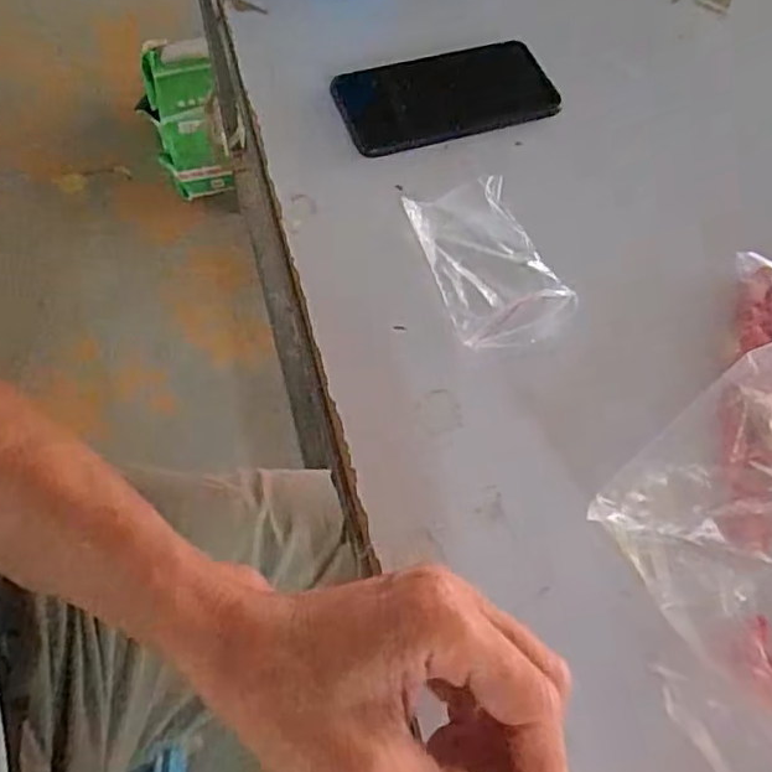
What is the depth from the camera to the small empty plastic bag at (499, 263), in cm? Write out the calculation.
Edges: (463, 185), (531, 344)
True size across the line of sight: about 10.7 cm
Size in pixels = sqrt((531 - 463)^2 + (344 - 185)^2) = 173 px
Focal length: about 700 px
Depth = focal length * true size / size in pixels = 700 * 10.7 / 173 = 43.3 cm
